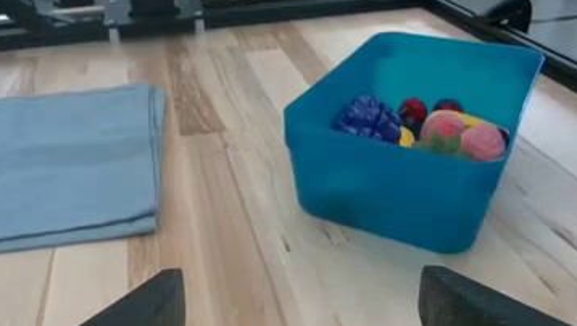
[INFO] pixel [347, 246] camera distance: 312 millimeters
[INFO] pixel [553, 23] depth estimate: 3438 millimeters
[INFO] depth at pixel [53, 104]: 480 millimeters
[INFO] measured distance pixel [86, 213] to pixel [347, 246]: 170 millimeters
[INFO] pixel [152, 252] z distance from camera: 306 millimeters
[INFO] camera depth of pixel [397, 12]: 740 millimeters
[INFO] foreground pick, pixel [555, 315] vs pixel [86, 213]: Pixel [555, 315]
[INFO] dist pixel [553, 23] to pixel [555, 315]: 3642 millimeters
